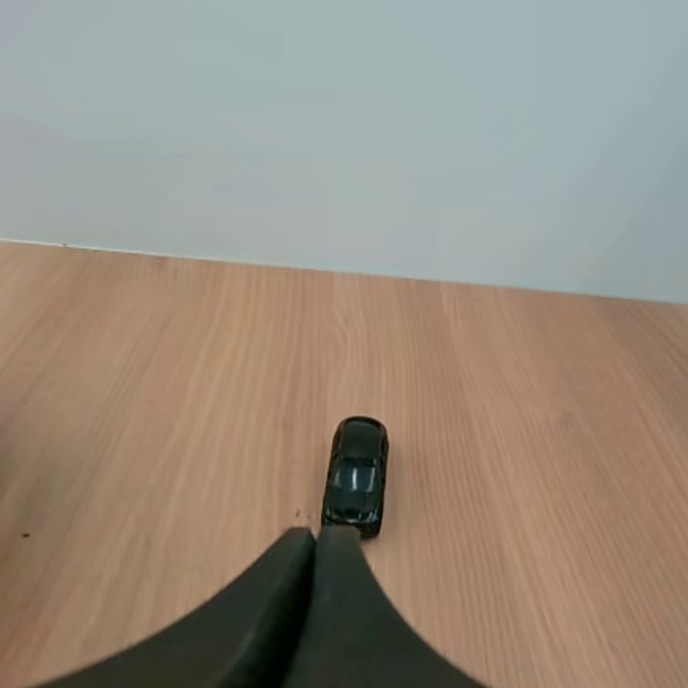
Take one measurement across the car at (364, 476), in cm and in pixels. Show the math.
Real size ≈ 2.7 cm
Edge pixels: (327, 471), (385, 479)
Size in the image = sqrt((385 - 327)^2 + (479 - 471)^2) = 59 px
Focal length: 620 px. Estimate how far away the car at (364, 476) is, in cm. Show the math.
Depth = focal length * real size / size in the image = 620 * 2.7 / 59 = 28.4 cm
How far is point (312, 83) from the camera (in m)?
0.40
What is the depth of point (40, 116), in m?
0.40
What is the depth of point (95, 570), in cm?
24.2
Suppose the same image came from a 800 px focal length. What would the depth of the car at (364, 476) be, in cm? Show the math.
Depth = focal length * real size / size in the image = 800 * 2.7 / 59 = 36.6 cm
